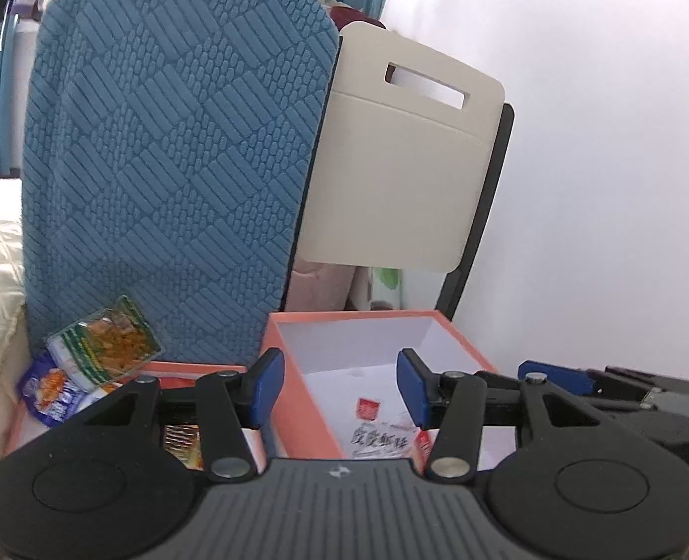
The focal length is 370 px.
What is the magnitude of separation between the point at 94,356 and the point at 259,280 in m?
0.27

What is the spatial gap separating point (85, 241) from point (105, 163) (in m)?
0.10

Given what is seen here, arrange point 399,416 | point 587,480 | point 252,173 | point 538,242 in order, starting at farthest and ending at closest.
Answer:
point 538,242 → point 399,416 → point 252,173 → point 587,480

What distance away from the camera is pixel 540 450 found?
60 mm

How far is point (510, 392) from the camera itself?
0.300ft

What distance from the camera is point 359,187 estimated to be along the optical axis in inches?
18.95

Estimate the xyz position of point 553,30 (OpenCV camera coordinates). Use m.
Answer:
(0.465, -0.555, 0.567)

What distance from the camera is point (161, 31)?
9.63 inches

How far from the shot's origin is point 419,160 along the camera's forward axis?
49.4cm

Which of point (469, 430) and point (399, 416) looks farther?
point (399, 416)

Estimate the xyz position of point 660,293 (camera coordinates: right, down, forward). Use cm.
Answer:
(51.7, 2.4, 42.7)

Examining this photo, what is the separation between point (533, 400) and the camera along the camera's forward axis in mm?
80

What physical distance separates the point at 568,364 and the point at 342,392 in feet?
1.43

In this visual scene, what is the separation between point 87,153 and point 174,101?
4.09 inches

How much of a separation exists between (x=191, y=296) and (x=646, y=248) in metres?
0.70

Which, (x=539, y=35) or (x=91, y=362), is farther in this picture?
(x=539, y=35)

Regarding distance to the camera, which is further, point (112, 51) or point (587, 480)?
point (112, 51)

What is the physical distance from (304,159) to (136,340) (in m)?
0.34

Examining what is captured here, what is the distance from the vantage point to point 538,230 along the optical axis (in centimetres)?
66.8

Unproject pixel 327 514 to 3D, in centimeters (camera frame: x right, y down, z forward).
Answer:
(-0.3, 3.8, 4.9)

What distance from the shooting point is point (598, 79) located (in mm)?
496

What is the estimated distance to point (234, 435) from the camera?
0.07 metres

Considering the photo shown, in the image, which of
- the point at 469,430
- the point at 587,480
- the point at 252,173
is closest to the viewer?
the point at 587,480
